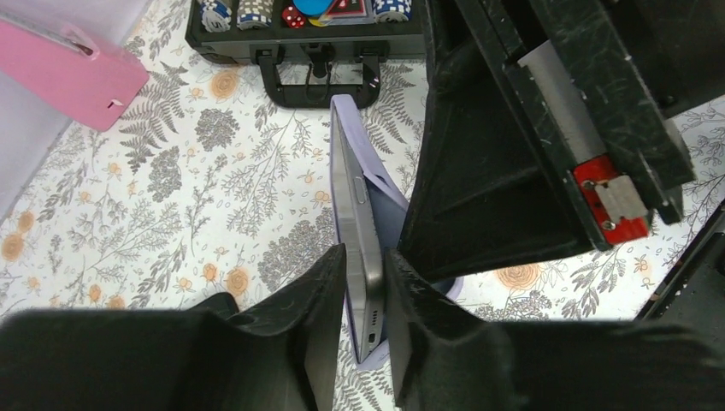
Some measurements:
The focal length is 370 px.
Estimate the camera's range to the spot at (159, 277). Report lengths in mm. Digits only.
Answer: 455
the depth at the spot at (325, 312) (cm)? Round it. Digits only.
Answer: 8
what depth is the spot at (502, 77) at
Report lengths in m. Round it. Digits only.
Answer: 0.09
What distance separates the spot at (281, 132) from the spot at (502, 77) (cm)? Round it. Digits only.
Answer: 38
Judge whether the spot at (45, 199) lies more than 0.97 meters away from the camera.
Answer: No
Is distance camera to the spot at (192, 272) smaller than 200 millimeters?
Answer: No
